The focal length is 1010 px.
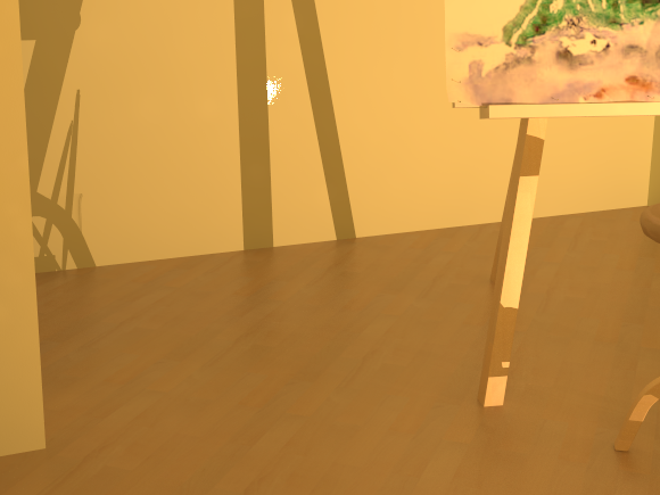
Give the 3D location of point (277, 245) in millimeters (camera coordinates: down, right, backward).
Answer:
(-9, -208, -3962)

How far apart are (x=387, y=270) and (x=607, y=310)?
0.79 meters

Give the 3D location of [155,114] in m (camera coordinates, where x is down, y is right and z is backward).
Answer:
(-0.48, -0.63, -3.62)

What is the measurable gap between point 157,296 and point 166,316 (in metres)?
0.21

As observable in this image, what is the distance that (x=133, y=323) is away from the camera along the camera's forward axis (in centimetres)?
308

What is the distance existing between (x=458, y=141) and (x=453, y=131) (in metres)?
0.05

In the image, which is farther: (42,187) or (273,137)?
(273,137)

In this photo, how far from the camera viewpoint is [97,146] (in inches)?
140

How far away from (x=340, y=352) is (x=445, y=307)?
20.8 inches

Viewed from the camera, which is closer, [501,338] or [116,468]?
[116,468]

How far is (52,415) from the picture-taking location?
2433 mm

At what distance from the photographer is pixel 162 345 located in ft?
9.53

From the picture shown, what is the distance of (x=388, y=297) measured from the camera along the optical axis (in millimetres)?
3359

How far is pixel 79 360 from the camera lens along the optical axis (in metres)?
2.78

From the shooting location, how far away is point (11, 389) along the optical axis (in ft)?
7.22

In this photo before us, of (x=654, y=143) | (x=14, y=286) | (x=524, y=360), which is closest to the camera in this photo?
(x=14, y=286)

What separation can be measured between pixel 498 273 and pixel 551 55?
549 millimetres

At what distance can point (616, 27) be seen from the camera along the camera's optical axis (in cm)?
245

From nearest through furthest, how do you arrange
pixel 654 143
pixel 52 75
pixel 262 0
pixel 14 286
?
pixel 14 286 → pixel 52 75 → pixel 262 0 → pixel 654 143

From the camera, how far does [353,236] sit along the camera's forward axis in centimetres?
410

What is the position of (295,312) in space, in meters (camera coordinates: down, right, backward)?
(0.20, -0.11, -3.20)

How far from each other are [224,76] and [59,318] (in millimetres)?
1126
